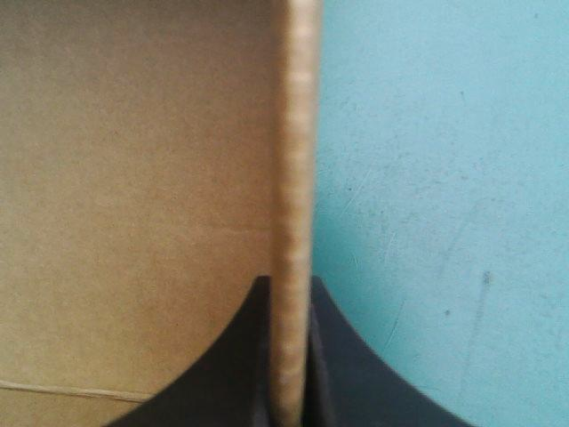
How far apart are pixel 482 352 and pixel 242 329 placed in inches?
11.15

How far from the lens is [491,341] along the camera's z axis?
12.41 inches

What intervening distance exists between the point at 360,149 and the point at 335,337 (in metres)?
0.28

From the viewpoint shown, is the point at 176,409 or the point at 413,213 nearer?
the point at 176,409

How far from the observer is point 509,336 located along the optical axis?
31.4 cm

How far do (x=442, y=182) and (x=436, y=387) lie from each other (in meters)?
0.15

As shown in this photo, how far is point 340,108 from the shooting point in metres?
0.37

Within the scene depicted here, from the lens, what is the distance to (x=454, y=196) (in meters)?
0.34

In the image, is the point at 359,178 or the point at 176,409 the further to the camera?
the point at 359,178

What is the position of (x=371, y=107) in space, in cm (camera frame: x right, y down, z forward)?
(7.3, -7.1, 36.6)

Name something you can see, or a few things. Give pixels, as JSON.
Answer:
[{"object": "cover", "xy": [294, 178]}]

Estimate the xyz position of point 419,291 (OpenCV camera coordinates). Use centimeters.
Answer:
(10.2, 7.4, 33.0)

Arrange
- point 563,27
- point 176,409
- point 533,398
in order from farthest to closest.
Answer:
point 563,27
point 533,398
point 176,409

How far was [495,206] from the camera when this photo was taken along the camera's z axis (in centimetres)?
33.4

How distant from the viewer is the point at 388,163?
0.35 metres

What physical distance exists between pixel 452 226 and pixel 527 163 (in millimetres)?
75

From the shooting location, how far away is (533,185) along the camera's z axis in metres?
0.33

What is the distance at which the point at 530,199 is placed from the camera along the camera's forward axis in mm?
331
